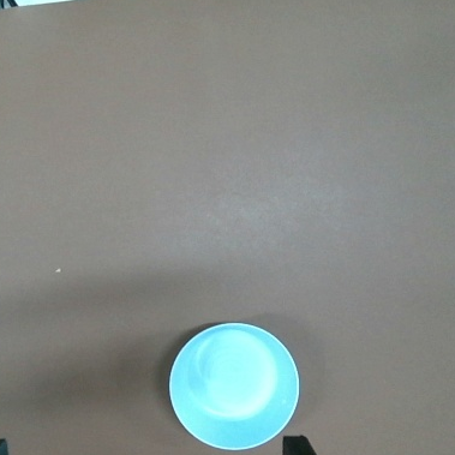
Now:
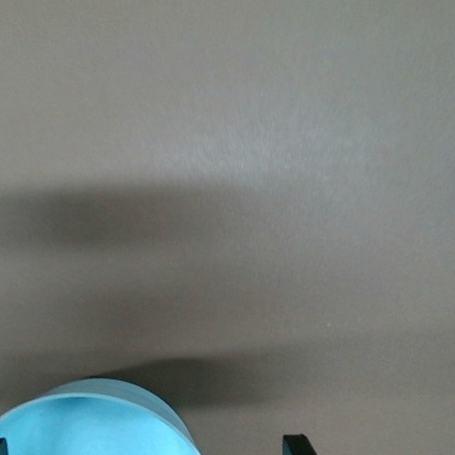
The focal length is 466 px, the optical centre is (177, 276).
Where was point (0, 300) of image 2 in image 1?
[170, 294]
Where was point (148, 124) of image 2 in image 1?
[237, 199]
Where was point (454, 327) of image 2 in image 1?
[401, 281]
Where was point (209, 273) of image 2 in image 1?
[274, 268]
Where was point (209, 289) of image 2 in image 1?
[275, 276]
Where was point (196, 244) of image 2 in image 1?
[266, 254]
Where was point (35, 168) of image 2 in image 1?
[184, 226]
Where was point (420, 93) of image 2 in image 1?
[364, 171]
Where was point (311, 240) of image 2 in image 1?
[323, 246]
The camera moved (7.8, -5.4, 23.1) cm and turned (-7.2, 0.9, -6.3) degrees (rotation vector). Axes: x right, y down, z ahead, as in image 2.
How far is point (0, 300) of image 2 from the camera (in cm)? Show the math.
Same point in image 1: (170, 294)
Lens distortion: small
With the camera's turn undone = (170, 294) rotated by (7.2, -0.9, 6.3) degrees = (164, 234)
Disparity in x = 164 - 0 = 164 px
Pixels from centre = 164 - 177 = -13 px
Depth = (focal length × move right - pixels from centre × move ahead) / disparity = (466 × 7.8 - (-13) × 23.1) / 164 = (3634.8 - (-300.3)) / 164 = 3935.1 / 164 = 24.0 cm
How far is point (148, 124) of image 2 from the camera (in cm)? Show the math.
Same point in image 1: (237, 199)
Lens distortion: small
With the camera's turn undone = (237, 199) rotated by (7.2, -0.9, 6.3) degrees = (243, 145)
Disparity in x = 243 - 148 = 95 px
Pixels from centre = 243 - 177 = 66 px
Depth = (focal length × move right - pixels from centre × move ahead) / disparity = (466 × 7.8 - 66 × 23.1) / 95 = (3634.8 - 1524.6) / 95 = 2110.2 / 95 = 22.2 cm
